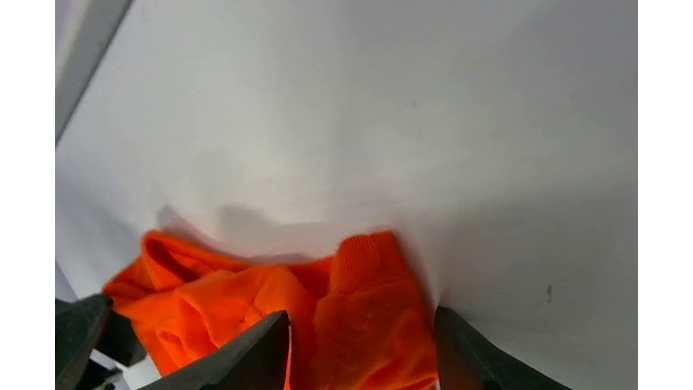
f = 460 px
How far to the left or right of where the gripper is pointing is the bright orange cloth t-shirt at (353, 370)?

Just about 0.2 cm to the left.

